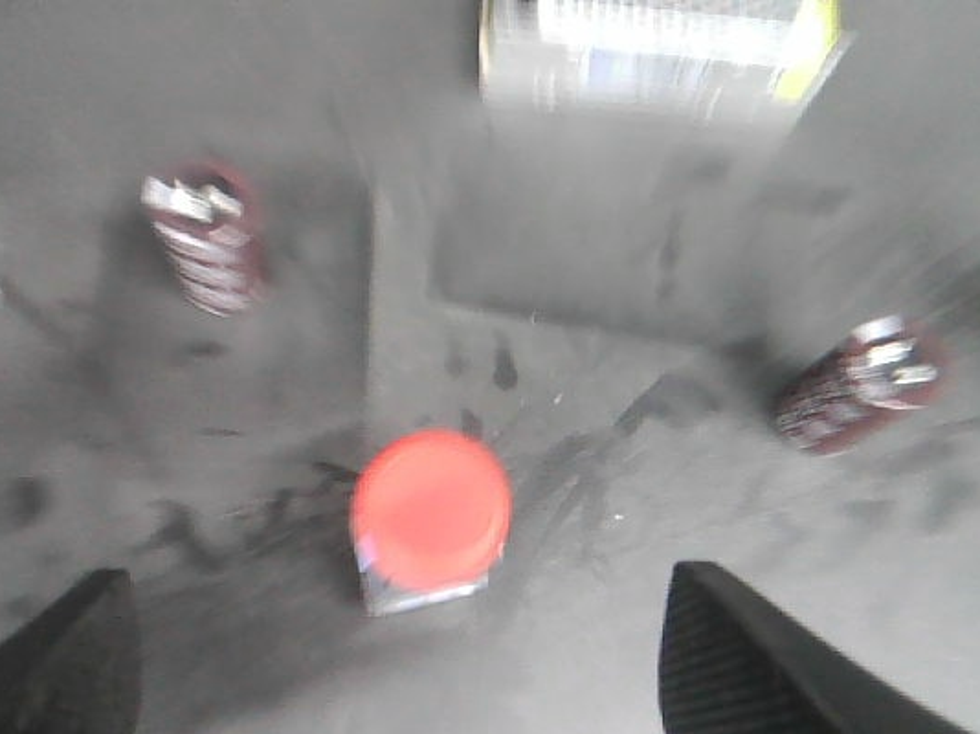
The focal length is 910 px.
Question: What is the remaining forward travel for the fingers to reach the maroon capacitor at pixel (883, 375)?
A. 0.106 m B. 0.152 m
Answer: B. 0.152 m

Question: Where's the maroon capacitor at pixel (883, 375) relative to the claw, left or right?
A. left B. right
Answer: B. right

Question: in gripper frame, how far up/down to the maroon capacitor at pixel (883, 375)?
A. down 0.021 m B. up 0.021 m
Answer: A. down 0.021 m

